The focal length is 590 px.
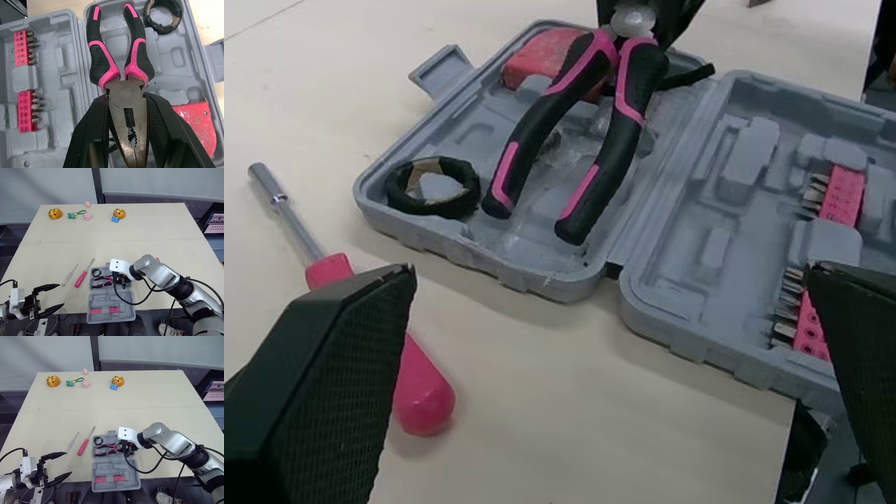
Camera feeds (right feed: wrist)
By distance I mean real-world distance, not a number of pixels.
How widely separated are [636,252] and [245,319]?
0.16 metres

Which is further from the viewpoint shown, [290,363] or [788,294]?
[788,294]

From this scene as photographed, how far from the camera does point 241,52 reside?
1.272 ft

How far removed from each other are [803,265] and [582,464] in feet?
0.41

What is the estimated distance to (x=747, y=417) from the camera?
217 mm

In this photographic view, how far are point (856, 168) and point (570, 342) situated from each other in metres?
0.17

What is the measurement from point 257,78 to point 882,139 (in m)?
0.38

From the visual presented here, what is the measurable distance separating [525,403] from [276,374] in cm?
16.0

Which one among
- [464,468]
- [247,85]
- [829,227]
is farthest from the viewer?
[247,85]

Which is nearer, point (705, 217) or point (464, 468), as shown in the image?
point (464, 468)

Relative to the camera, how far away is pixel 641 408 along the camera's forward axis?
0.716ft

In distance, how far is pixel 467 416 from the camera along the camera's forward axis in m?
0.21

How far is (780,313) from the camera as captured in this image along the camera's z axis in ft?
0.77

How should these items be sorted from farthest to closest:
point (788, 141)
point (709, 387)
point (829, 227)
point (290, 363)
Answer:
point (788, 141)
point (829, 227)
point (709, 387)
point (290, 363)

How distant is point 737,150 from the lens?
0.30 m

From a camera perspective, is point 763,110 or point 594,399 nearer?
point 594,399

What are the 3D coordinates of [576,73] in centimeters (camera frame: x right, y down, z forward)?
(0.7, -8.2, 26.8)

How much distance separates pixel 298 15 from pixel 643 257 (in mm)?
342

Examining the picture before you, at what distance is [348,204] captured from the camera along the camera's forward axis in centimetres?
28.7

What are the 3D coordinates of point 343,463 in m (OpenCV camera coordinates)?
(-0.027, 0.027, 0.074)

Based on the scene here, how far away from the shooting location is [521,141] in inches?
10.06

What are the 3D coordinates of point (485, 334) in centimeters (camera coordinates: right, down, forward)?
(-3.0, 3.3, 23.8)

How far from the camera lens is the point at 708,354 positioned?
221 millimetres
